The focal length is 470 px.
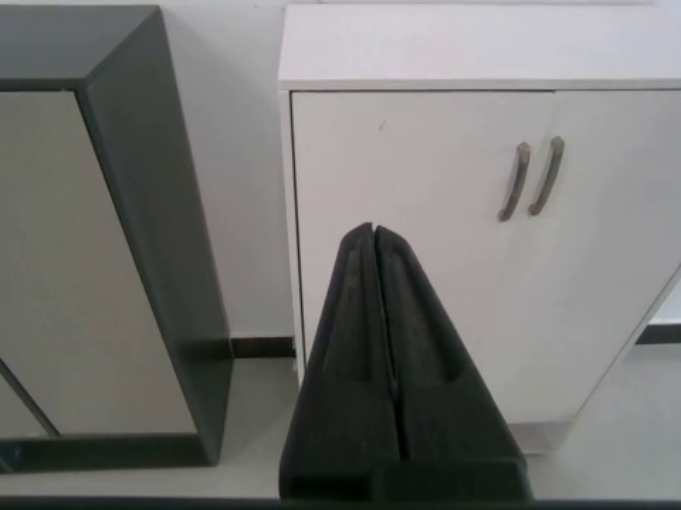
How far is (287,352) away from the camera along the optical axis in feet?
3.470

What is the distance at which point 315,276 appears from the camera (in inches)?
22.23

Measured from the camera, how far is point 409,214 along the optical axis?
508 mm

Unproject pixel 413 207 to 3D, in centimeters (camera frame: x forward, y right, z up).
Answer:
(50.3, 8.0, 5.1)

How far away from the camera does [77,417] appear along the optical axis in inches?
29.45

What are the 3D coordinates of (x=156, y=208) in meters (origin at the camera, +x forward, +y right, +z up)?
(0.585, -0.234, 0.058)

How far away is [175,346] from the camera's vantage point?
25.98 inches

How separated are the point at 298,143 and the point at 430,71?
14.1cm

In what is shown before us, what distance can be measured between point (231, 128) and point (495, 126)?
0.427 m

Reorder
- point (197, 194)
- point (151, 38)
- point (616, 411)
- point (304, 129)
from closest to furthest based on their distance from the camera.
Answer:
point (304, 129)
point (151, 38)
point (197, 194)
point (616, 411)

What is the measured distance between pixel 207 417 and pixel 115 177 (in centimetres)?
51.8

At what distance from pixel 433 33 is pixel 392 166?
171 millimetres

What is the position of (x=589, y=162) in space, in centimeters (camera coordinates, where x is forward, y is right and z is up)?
(47.5, 25.7, 9.6)

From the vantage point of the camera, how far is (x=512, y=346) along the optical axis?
0.672 metres

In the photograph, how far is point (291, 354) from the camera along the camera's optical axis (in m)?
1.065

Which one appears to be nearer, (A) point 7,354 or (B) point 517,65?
(B) point 517,65

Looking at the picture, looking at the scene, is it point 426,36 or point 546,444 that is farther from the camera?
point 546,444

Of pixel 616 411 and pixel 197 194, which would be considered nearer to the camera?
pixel 197 194

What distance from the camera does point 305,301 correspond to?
0.589 m

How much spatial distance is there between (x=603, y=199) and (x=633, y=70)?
0.440ft

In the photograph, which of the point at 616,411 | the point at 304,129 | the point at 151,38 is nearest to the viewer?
the point at 304,129

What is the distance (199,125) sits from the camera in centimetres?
71.3

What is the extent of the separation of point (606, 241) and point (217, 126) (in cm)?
56.6
